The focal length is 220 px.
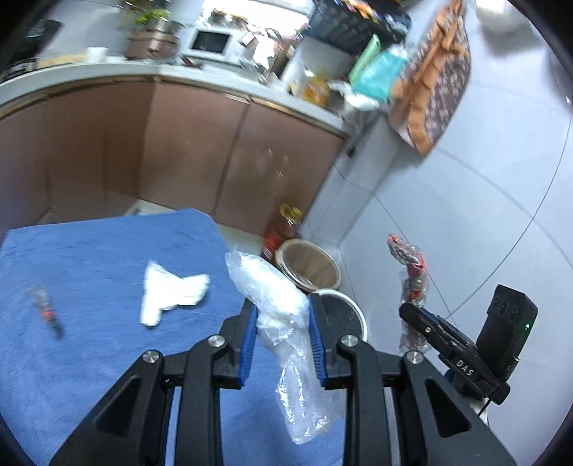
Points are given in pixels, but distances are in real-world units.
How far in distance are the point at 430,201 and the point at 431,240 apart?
121 mm

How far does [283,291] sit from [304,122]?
0.89 meters

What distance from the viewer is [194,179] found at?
3.171 feet

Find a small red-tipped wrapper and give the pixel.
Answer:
(47, 312)

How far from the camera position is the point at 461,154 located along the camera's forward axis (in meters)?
0.43

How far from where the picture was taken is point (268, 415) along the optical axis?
24.8cm

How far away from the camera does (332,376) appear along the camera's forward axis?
2.57 inches

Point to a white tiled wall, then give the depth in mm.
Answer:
[466,215], 407 mm

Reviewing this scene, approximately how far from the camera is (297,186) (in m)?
1.02

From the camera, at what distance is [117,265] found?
32.2cm

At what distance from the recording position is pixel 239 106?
0.77 m

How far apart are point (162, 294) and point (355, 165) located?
2.486ft

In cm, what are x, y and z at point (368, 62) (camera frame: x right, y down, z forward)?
(31.2, -65.2, 56.3)

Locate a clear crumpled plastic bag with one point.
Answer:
[276,294]

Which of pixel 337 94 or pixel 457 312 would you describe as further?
pixel 337 94

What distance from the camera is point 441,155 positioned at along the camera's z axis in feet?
1.67

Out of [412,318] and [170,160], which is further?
[170,160]

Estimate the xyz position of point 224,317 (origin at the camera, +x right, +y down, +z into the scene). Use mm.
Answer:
(-101, 130, 351)

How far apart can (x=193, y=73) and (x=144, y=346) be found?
0.95 metres

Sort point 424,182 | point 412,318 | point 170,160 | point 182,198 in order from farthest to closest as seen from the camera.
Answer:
1. point 182,198
2. point 170,160
3. point 424,182
4. point 412,318

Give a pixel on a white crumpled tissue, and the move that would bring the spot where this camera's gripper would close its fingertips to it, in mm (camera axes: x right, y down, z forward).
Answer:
(168, 290), offset (-188, 47, 190)

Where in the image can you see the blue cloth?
(90,358)
